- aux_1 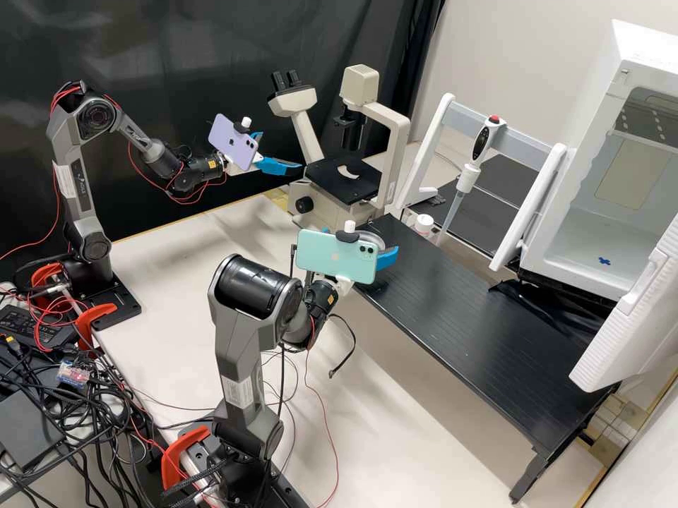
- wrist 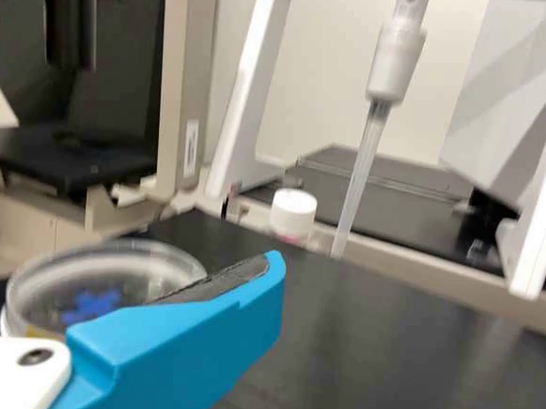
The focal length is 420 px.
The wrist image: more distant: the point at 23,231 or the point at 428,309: the point at 23,231
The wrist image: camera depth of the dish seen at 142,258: 25.0 centimeters
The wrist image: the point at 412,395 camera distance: 20.0 centimeters
